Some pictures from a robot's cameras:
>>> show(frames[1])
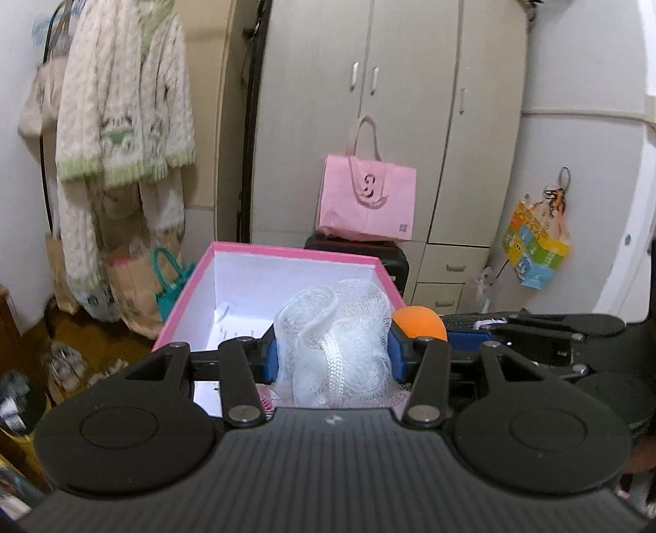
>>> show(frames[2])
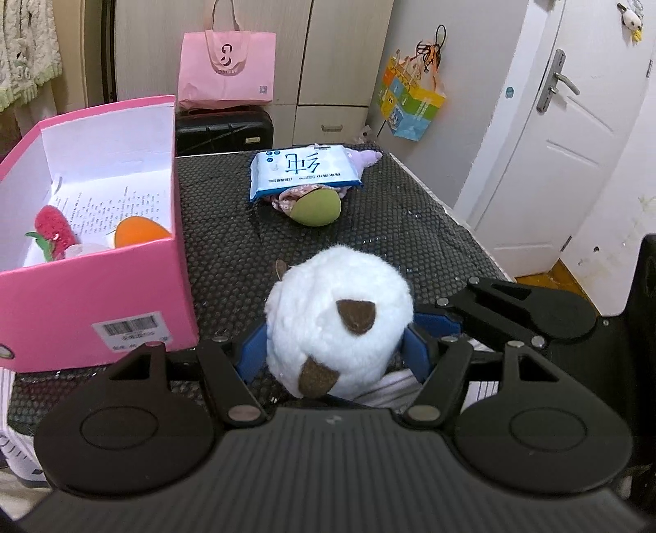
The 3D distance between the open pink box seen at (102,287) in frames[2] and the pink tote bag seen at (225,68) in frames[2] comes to 92 cm.
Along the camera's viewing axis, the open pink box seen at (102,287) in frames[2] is 13 cm out.
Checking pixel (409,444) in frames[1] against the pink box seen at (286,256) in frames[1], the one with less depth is pixel (409,444) in frames[1].
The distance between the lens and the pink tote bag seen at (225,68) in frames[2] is 79 cm.
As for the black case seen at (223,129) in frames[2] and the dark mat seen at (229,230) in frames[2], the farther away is the black case.
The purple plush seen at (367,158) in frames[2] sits 40 cm from the camera.
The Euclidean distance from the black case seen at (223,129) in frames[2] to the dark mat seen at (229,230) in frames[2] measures 68 cm.
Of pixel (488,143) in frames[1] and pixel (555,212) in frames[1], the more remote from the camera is pixel (488,143) in frames[1].
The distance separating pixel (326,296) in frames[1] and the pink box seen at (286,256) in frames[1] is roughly 23 cm.
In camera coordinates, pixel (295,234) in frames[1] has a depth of 113 cm.
